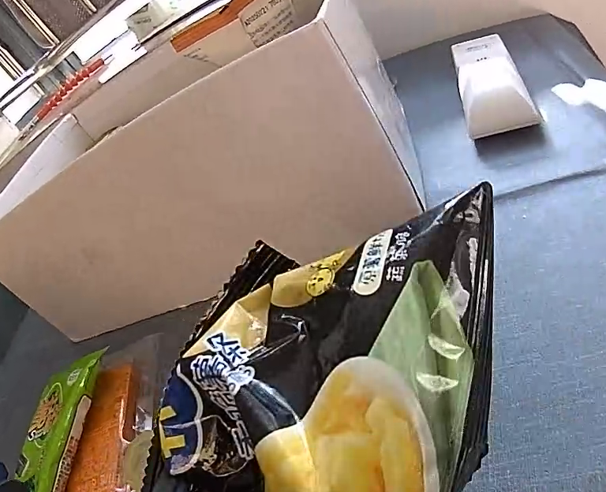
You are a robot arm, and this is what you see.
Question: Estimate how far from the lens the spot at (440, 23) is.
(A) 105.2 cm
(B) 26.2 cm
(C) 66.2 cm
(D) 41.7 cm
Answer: (D)

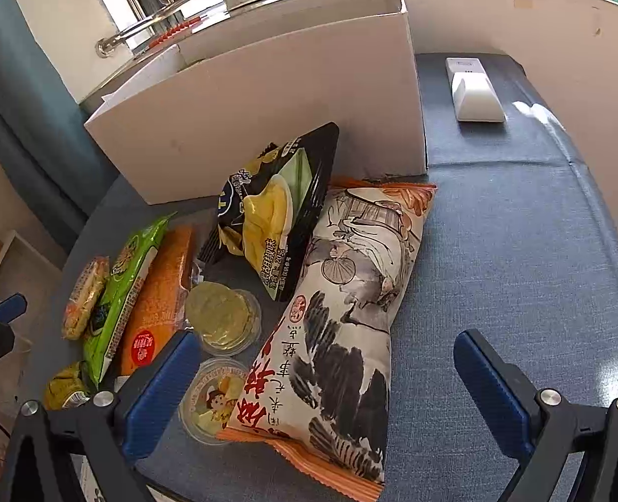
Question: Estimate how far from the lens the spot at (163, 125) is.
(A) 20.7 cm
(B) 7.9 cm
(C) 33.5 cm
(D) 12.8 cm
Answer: (A)

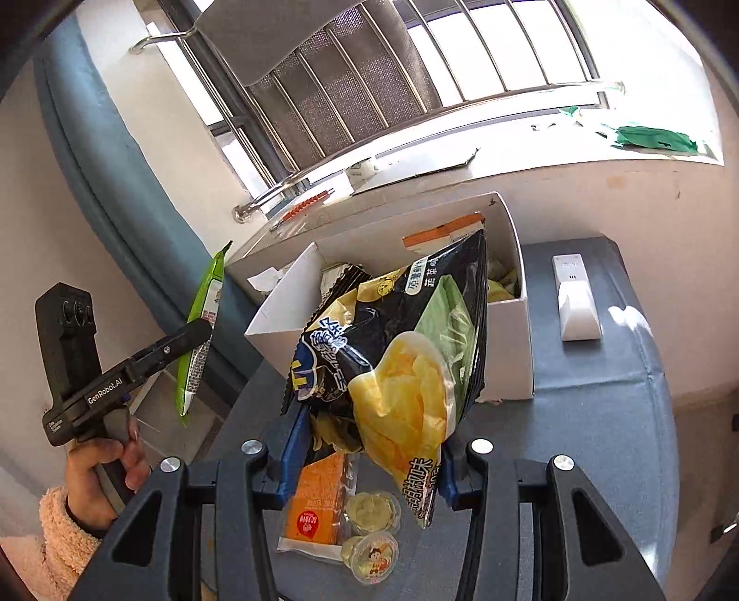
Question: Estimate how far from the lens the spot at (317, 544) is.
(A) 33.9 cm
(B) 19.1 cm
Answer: (B)

